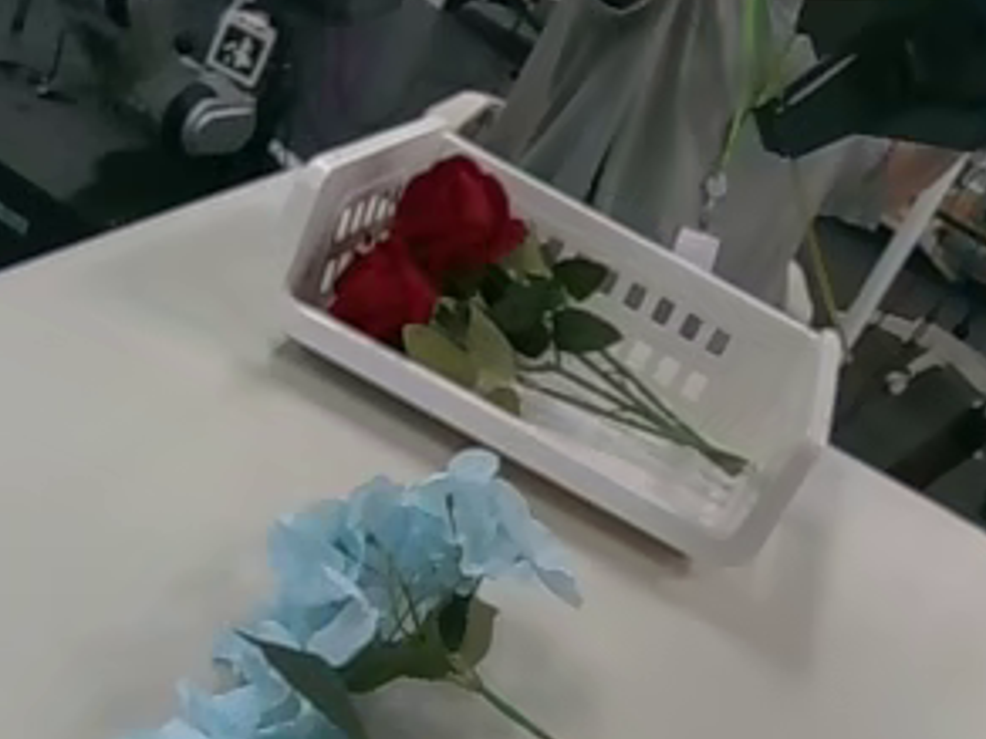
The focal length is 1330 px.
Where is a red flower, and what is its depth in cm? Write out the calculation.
Location: (454, 217)
Edge pixels: (422, 173), (486, 268)
Span in pixels = √((486 − 422)² + (268 − 173)²) = 115 px
Real span ≈ 7.7 cm
Depth = focal length × real span / span in pixels = 1330 × 7.7 / 115 = 89.1 cm
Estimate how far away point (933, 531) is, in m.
1.117
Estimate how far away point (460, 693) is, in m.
0.650
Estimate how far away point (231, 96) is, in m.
2.454
